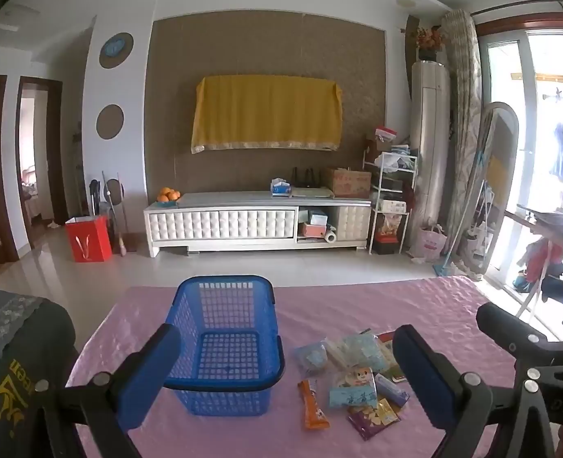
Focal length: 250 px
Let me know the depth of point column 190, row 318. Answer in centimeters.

About 45.5 centimeters from the camera.

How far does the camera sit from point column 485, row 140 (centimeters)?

About 152.8 centimeters.

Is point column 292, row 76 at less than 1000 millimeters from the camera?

No

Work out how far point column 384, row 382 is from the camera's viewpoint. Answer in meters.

0.349 meters or so.

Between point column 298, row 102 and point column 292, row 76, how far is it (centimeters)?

Looks like 24.6 centimeters.

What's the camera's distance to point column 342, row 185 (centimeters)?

Its depth is about 182.9 centimeters.

